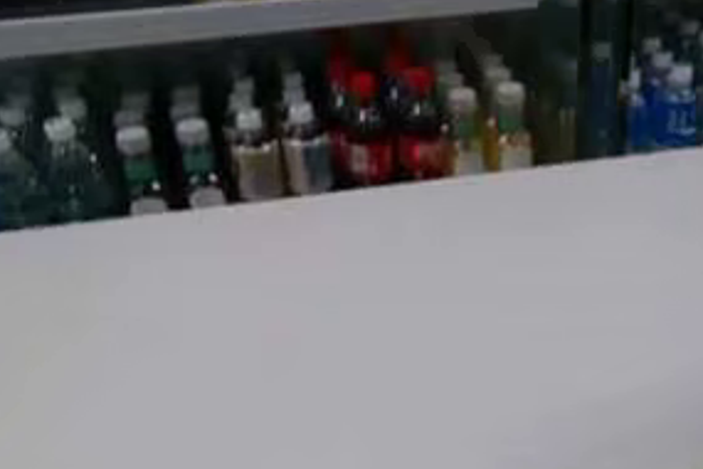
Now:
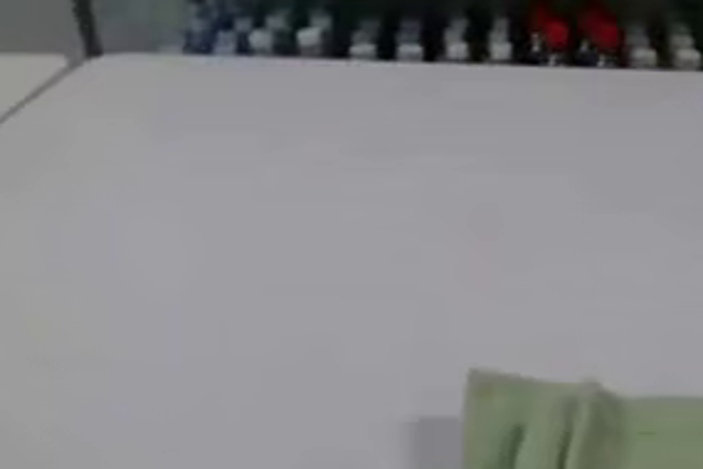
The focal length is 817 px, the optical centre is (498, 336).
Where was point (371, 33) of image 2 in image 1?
[138, 111]
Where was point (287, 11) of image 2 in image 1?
[24, 99]
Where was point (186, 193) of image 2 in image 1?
out of view
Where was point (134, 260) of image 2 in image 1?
out of view
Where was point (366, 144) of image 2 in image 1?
[206, 378]
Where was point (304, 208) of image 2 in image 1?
out of view
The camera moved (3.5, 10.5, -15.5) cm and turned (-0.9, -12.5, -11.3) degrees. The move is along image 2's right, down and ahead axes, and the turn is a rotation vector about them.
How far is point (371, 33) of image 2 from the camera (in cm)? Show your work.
In image 1: (138, 111)
Lens distortion: small
Without the rotation = (138, 111) rotated by (0.9, 12.5, 11.3) degrees = (381, 66)
Shift in y = 66 − 33 = 33 px
Pixels from centre = 66 − 336 = -270 px
Depth = (focal length × move down − pixels from centre × move ahead) / shift = (817 × 10.5 − (-270) × (-15.5)) / 33 = (8578.5 − 4185) / 33 = 4393.5 / 33 = 133.1 cm
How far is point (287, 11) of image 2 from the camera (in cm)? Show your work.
In image 1: (24, 99)
Lens distortion: small
Without the rotation = (24, 99) rotated by (0.9, 12.5, 11.3) degrees = (286, 42)
Shift in y = 42 − 11 = 31 px
Pixels from centre = 42 − 336 = -294 px
Depth = (focal length × move down − pixels from centre × move ahead) / shift = (817 × 10.5 − (-294) × (-15.5)) / 31 = (8578.5 − 4557) / 31 = 4021.5 / 31 = 129.7 cm
